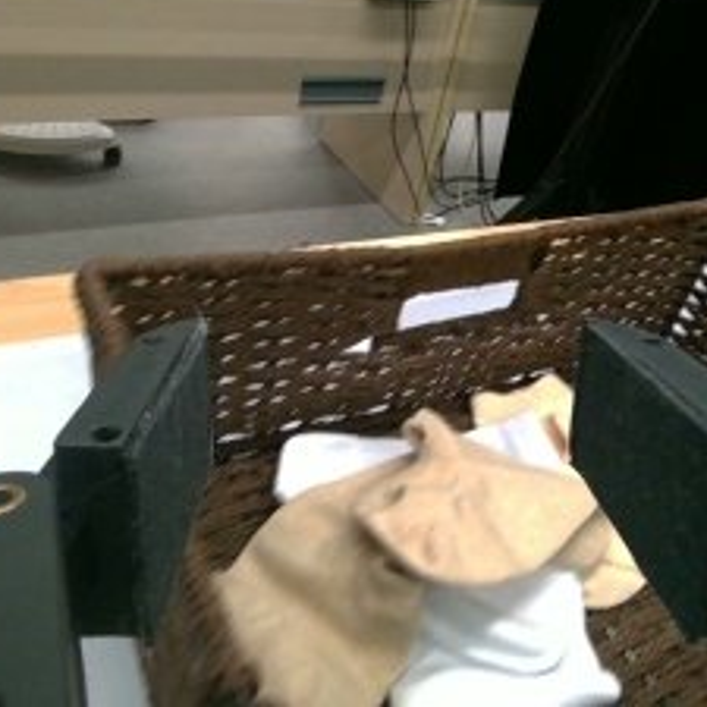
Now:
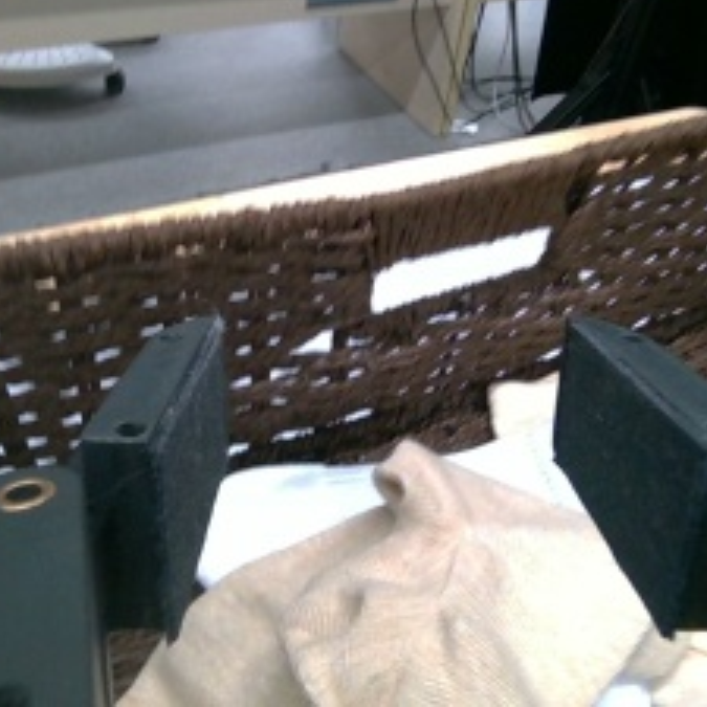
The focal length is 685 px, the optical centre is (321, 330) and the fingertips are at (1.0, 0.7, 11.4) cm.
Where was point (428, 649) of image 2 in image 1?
[446, 514]
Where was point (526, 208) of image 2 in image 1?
[503, 265]
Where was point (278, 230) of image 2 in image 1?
[350, 263]
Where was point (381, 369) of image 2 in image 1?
[401, 370]
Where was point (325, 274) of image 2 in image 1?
[372, 297]
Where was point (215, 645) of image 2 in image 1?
[295, 533]
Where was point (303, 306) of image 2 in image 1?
[355, 318]
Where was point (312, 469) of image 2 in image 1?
[350, 438]
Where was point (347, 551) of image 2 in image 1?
[384, 477]
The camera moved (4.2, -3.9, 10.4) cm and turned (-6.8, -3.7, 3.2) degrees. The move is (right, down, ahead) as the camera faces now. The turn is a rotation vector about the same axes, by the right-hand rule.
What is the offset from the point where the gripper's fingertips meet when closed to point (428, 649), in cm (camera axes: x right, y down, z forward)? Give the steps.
In image 1: (446, 514)
Lens distortion: small
Corrected for the turn = (446, 514) rotated by (6.8, 3.7, -3.2) degrees = (497, 423)
Disparity in y = 423 - 649 = -226 px
Pixels from centre = 423 - 330 = 93 px
Depth = (focal length * move down - pixels from centre * move ahead) / disparity = (685 * (-3.9) - 93 * 10.4) / (-226) = (-2671.5 - 967.2) / (-226) = -3638.7 / (-226) = 16.1 cm
Right of the camera = (x - centre x) * depth / focal length = (428 - 321) * 16.1 / 685 = 2.5 cm
Down from the camera = (y - centre y) * depth / focal length = (649 - 330) * 16.1 / 685 = 7.5 cm
From the fingertips = (right, down, depth) - fingertips = (2.5, 7.5, 16.1) - (1.0, 0.7, 11.4) = (1.5, 6.8, 4.7) cm
Between the fingers? no
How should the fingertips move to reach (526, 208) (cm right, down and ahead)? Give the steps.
In image 1: (503, 265)
Lens distortion: small
Corrected for the turn = (503, 265) rotated by (6.8, 3.7, -3.2) degrees = (549, 168)
Disparity in y = 168 - 208 = -40 px
Pixels from centre = 168 - 330 = -162 px
Depth = (focal length * move down - pixels from centre * move ahead) / disparity = (685 * (-3.9) - (-162) * 10.4) / (-40) = (-2671.5 - (-1684.8)) / (-40) = -986.7 / (-40) = 24.7 cm
Right of the camera = (x - centre x) * depth / focal length = (526 - 321) * 24.7 / 685 = 7.4 cm
Down from the camera = (y - centre y) * depth / focal length = (208 - 330) * 24.7 / 685 = -4.4 cm
From the fingertips = (right, down, depth) - fingertips = (7.4, -4.4, 24.7) - (1.0, 0.7, 11.4) = (6.4, -5.1, 13.3) cm
Between the fingers? no
